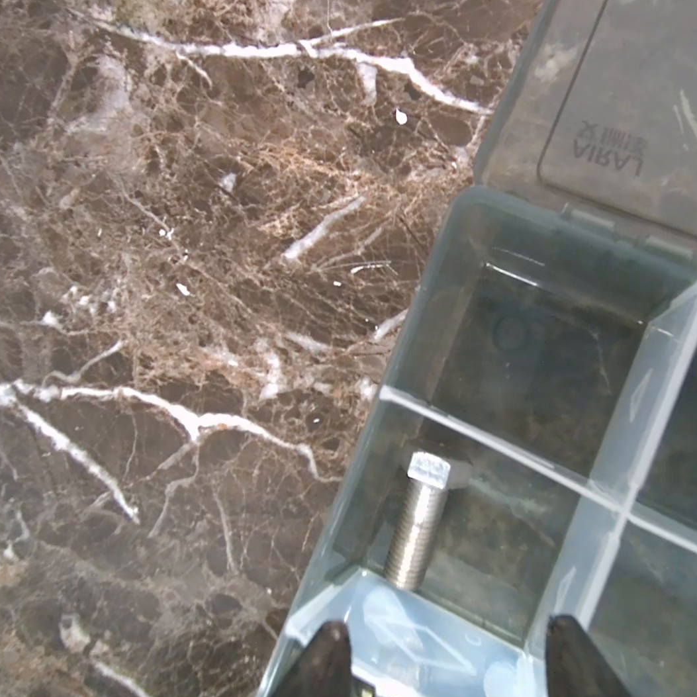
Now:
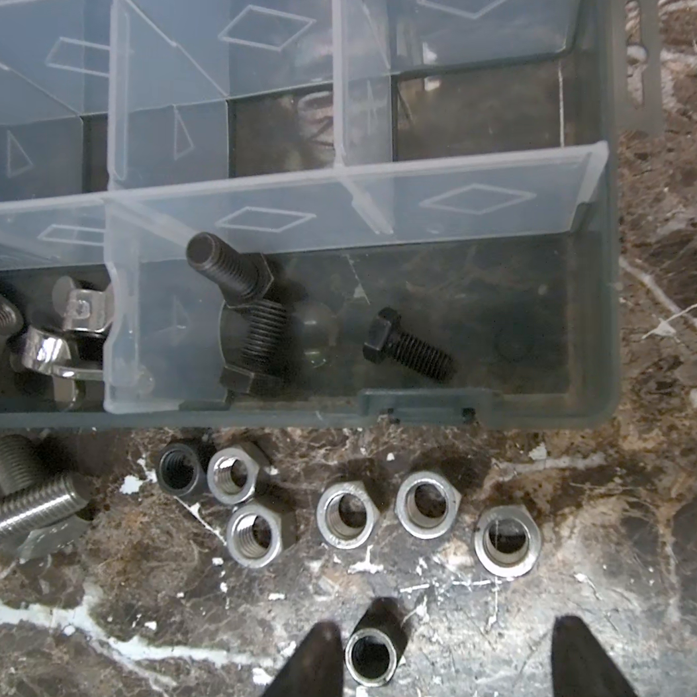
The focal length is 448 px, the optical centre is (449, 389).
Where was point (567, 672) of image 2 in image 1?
on the gripper
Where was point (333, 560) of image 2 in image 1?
out of view
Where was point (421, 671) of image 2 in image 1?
out of view
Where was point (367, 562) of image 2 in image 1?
out of view
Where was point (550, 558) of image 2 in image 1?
out of view
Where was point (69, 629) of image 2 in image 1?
out of view
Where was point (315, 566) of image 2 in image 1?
out of view
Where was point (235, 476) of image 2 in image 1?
out of view
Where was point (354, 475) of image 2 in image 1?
out of view
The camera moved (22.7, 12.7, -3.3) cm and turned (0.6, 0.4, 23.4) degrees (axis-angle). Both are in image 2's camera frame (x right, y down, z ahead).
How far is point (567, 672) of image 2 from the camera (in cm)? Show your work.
Same point in image 1: it moves with the camera, so can't triangulate
Estimated depth ≈ 8.3 cm
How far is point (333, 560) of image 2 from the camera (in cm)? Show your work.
Same point in image 1: out of view, so can't triangulate
Estimated depth ≈ 18.2 cm
